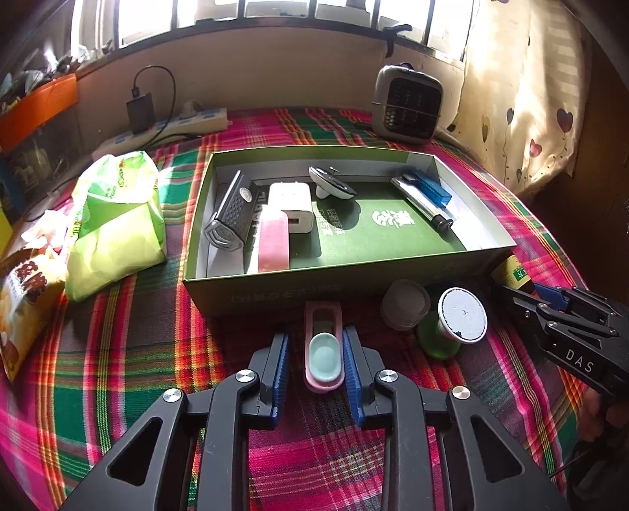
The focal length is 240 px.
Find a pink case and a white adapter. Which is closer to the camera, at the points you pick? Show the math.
Pink case: pixel (319, 387), depth ~ 10.5 cm
White adapter: pixel (289, 197), depth ~ 17.2 cm
Comparison: 10.5 < 17.2
Closer: pink case
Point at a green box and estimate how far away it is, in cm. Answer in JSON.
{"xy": [477, 229], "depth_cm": 19.4}
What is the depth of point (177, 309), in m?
0.131
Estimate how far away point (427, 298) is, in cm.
13.1
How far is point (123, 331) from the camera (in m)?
0.115
